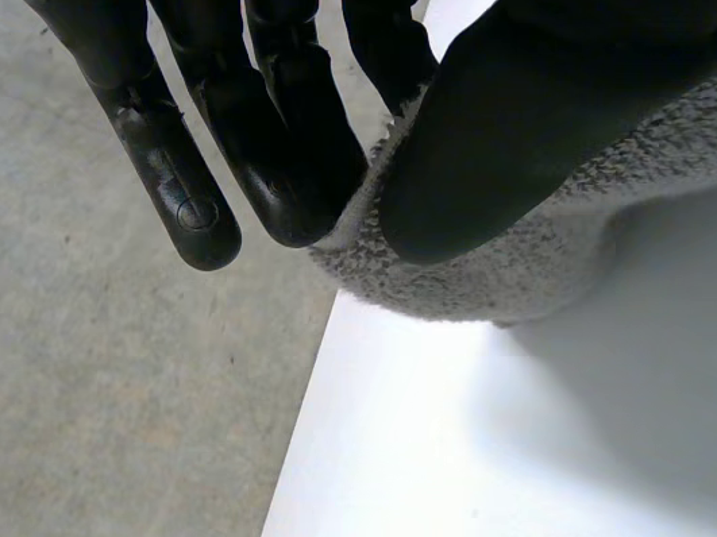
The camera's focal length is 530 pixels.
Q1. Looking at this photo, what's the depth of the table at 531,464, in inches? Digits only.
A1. 11.3

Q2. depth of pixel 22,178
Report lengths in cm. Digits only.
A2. 57.1

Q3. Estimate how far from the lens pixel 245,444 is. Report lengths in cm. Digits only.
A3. 64.0

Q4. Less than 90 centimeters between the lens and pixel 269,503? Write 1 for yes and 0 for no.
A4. 1

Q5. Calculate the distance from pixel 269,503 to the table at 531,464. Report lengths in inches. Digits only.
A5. 17.5

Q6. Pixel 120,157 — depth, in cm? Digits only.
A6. 60.9

